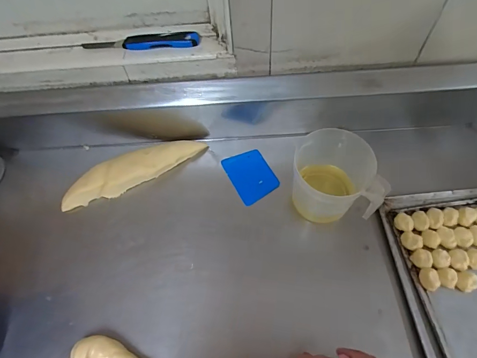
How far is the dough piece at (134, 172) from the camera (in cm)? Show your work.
Opposite edges: (61, 201), (206, 144)
True span across the view ≈ 35.8 cm
Apparent span = √((206 - 61)² + (201 - 144)²) = 156 px
Focal length ≈ 310 px
Depth = focal length × true span / apparent span = 310 × 35.8 / 156 = 71.1 cm
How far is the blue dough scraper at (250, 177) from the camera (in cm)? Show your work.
Opposite edges: (234, 155), (261, 199)
True span across the view ≈ 11.6 cm
Apparent span = √((261 - 234)² + (199 - 155)²) = 52 px
Depth = focal length × true span / apparent span = 310 × 11.6 / 52 = 69.2 cm
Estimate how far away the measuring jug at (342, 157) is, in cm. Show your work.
Opposite edges: (292, 185), (390, 185)
True span across the view ≈ 18.7 cm
Apparent span = 390 - 292 = 98 px
Depth = focal length × true span / apparent span = 310 × 18.7 / 98 = 59.2 cm
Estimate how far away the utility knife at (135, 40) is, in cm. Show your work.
Opposite edges: (81, 45), (200, 39)
True span across the view ≈ 24.0 cm
Apparent span = √((200 - 81)² + (45 - 39)²) = 119 px
Depth = focal length × true span / apparent span = 310 × 24.0 / 119 = 62.5 cm
